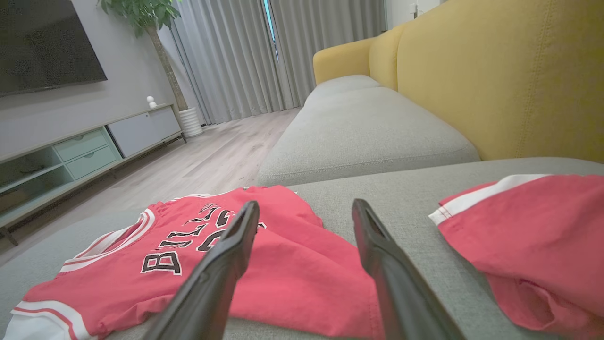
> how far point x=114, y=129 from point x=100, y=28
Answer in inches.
49 in
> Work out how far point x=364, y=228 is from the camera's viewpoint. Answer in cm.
9 cm
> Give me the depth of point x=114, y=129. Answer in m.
2.01 m
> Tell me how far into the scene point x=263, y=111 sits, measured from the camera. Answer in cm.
367 cm
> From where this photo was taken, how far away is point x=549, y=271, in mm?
144 mm
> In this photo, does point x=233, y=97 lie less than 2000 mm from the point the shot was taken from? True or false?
false
